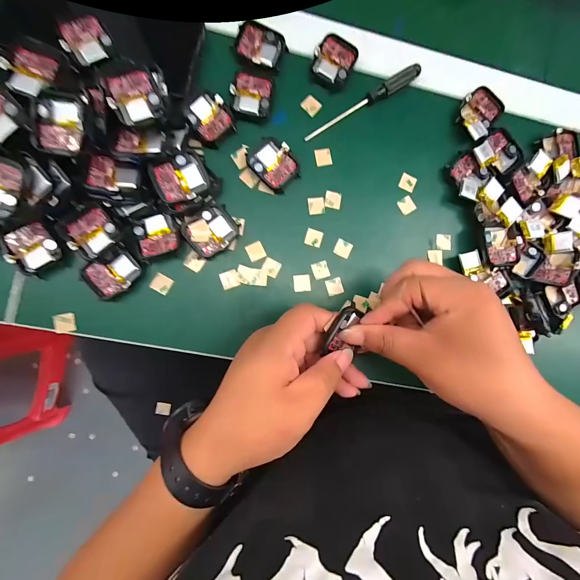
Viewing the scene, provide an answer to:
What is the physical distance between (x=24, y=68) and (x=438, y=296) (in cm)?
35.5

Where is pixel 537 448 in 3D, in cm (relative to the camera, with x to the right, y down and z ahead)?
(16.0, 10.2, 18.5)

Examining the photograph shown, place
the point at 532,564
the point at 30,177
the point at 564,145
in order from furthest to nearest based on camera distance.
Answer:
the point at 564,145, the point at 30,177, the point at 532,564

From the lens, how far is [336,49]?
27.0 cm

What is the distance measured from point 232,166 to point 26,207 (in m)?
0.160

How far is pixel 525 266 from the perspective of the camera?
11.37 inches

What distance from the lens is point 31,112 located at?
0.204 m

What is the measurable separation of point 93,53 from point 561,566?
47.2cm

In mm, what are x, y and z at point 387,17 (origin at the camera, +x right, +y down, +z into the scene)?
(133, -372, 388)

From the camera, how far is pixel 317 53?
0.268m

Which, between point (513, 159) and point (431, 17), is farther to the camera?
point (431, 17)

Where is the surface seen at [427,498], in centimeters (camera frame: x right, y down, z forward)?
(9.7, 14.7, 20.2)

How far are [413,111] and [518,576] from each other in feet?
1.169

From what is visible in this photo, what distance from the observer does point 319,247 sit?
272 mm

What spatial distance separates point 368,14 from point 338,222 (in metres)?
0.344

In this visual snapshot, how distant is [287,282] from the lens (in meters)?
0.268

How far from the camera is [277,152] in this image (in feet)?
0.861

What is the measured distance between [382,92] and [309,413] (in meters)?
0.295

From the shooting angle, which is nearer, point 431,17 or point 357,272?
point 357,272

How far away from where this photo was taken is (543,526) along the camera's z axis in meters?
0.180

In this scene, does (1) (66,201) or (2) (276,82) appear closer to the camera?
(1) (66,201)

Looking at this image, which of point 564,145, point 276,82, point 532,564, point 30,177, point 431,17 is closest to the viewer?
point 532,564

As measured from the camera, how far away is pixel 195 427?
207mm
